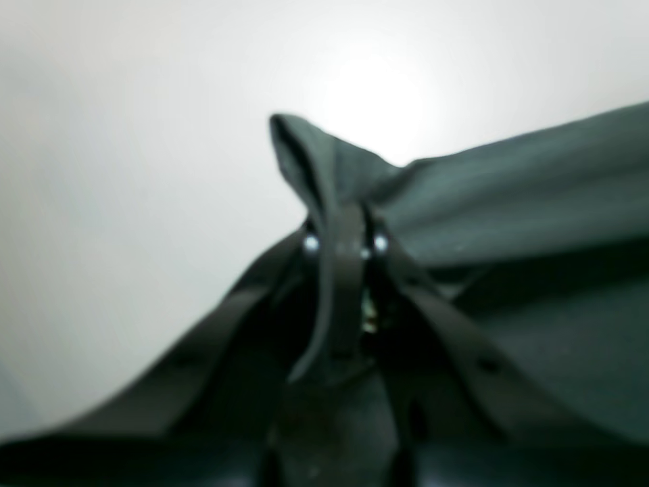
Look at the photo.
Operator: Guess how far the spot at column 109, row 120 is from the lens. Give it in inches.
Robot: 8.2 inches
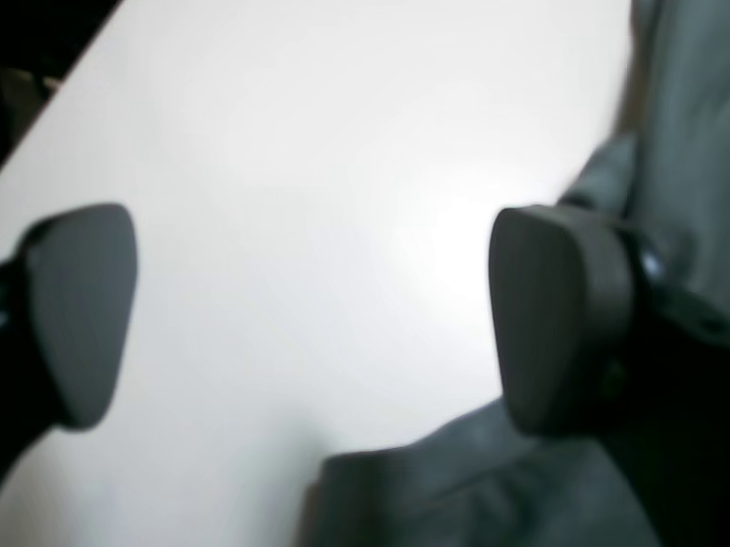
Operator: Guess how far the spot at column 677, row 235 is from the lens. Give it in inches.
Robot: 9.1 inches
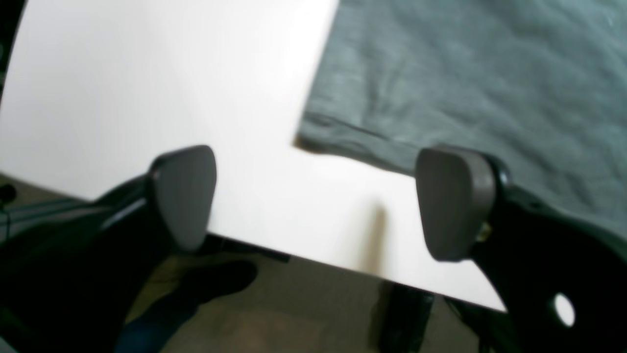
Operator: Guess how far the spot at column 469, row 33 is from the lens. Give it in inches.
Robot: 5.5 inches
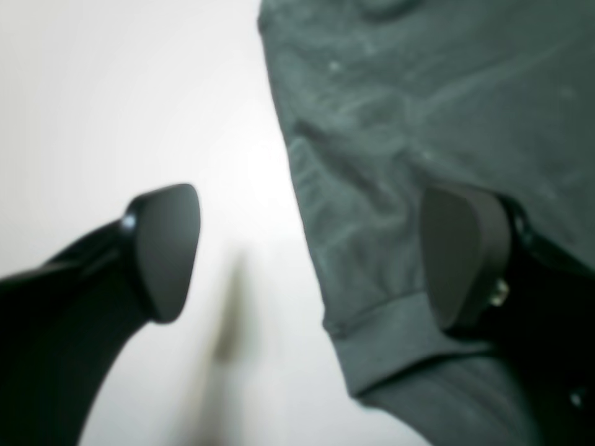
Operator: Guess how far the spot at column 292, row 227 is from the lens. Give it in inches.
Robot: 5.1 inches
